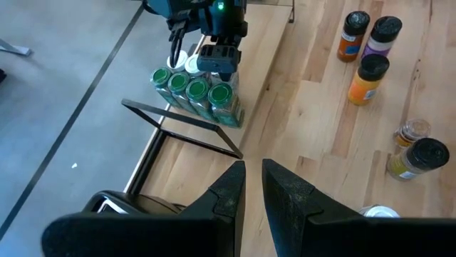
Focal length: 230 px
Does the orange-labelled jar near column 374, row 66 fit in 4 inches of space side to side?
Yes
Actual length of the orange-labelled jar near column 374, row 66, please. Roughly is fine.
The true length of the orange-labelled jar near column 374, row 66, not its pixel size, is 4 inches.
